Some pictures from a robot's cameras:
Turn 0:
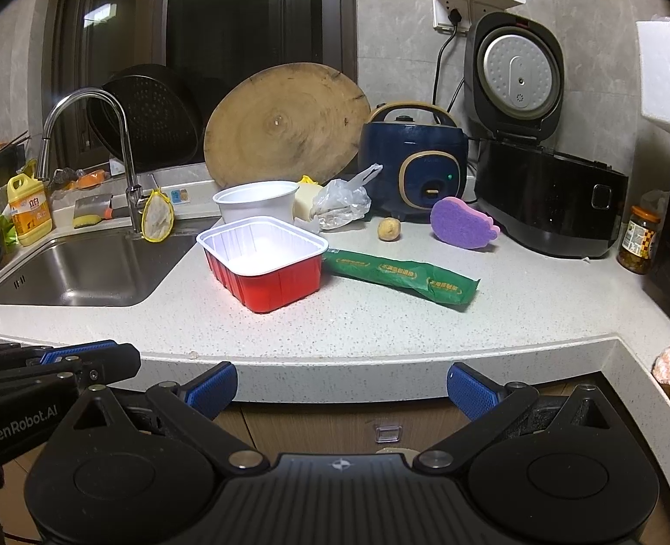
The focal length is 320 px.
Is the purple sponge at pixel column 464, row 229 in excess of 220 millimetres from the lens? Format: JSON {"result": true}
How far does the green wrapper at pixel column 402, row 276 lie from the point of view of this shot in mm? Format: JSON {"result_mm": 370}
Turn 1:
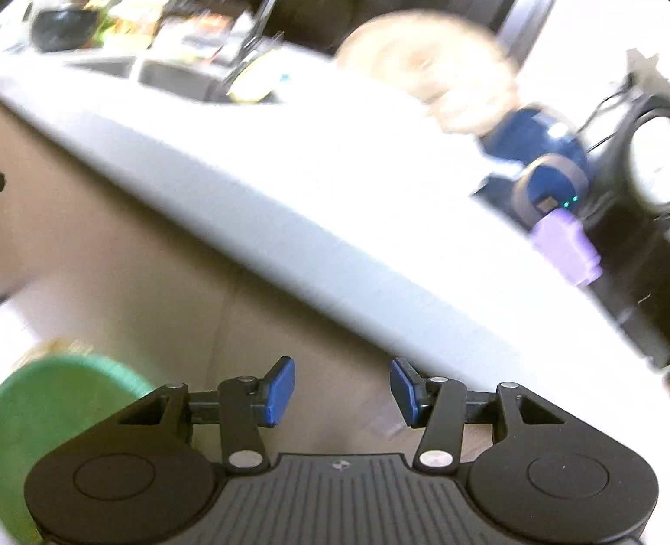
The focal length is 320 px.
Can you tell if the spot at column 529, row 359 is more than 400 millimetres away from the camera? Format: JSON {"result": false}
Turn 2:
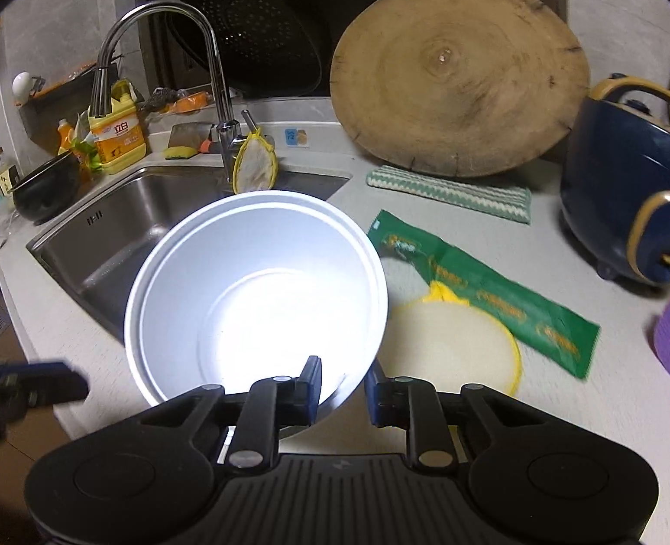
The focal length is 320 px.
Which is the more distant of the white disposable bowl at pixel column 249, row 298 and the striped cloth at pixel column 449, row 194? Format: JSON {"result": "striped cloth"}
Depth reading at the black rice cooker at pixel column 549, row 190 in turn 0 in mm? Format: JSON {"result_mm": 424}
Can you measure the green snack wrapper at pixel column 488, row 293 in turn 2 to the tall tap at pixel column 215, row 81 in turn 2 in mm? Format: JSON {"result_mm": 536}
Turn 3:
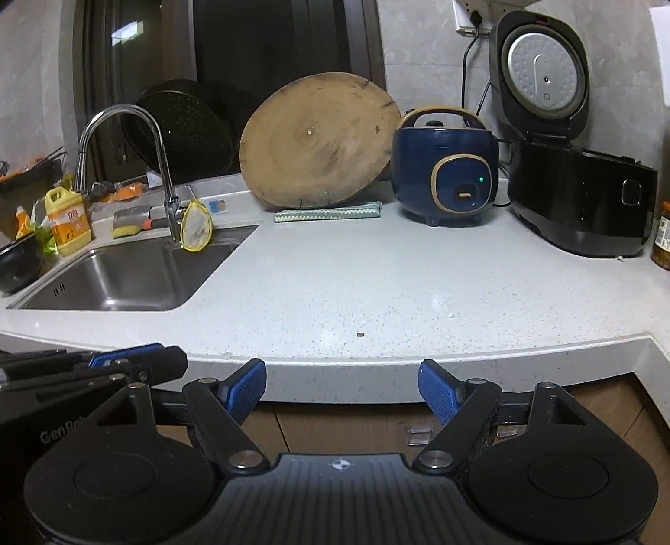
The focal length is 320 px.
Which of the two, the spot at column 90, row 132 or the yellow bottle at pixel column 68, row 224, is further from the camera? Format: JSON {"result": "yellow bottle at pixel column 68, row 224"}
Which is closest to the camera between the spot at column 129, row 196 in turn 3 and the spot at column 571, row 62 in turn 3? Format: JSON {"result": "spot at column 571, row 62 in turn 3"}
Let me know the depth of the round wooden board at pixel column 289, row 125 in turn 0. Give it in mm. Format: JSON {"result_mm": 675}
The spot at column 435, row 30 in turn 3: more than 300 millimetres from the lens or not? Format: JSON {"result": true}
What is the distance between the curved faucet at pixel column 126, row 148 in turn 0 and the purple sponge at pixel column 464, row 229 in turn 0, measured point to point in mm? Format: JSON {"result_mm": 746}
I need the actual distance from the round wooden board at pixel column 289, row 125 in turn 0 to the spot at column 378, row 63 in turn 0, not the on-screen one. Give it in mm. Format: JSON {"result_mm": 266}
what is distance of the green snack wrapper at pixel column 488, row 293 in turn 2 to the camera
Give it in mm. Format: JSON {"result_mm": 249}
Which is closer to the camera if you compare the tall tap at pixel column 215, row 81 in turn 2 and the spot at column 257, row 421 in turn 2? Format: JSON {"result": "spot at column 257, row 421 in turn 2"}
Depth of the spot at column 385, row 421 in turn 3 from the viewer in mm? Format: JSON {"result_mm": 318}
